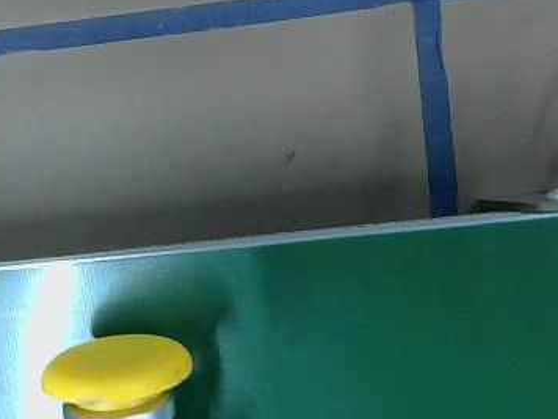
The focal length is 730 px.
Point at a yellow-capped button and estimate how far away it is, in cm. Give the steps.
Position in the image: (112, 374)
Edges: (42, 377), (190, 369)
Span in the image = √((190 - 42)² + (377 - 369)²) = 148 px
Real span ≈ 4.0 cm
Depth = focal length × real span / span in the image = 730 × 4.0 / 148 = 19.7 cm
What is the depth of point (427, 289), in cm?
20.5
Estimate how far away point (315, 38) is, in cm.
27.7
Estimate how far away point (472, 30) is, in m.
0.27
